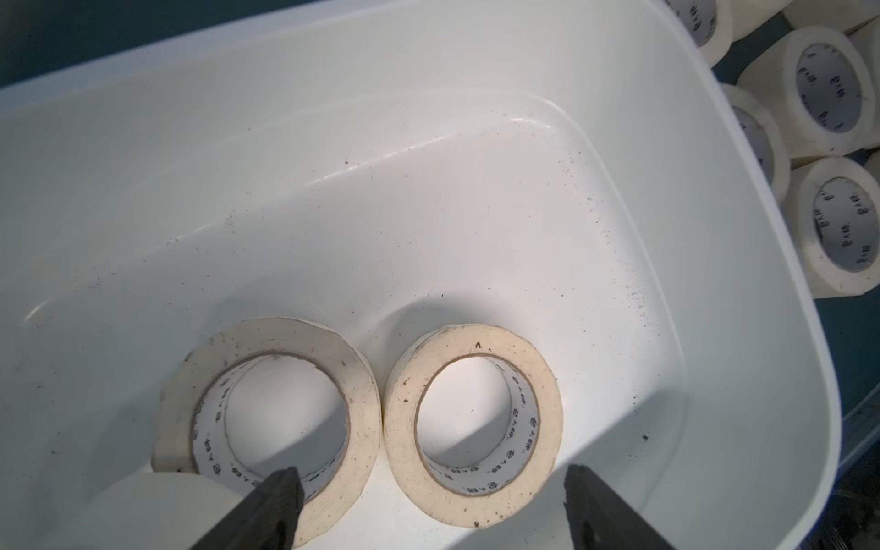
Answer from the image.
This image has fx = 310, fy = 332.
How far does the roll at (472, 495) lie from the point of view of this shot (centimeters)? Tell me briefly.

Estimated at 18.3 centimetres.

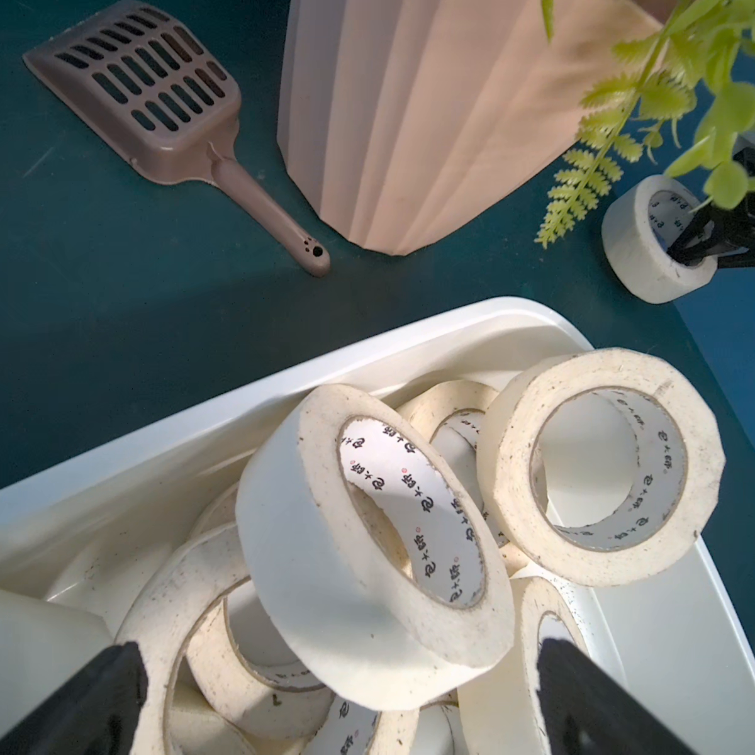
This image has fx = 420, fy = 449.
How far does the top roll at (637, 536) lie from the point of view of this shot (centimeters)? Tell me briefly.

Estimated at 22.0 centimetres.

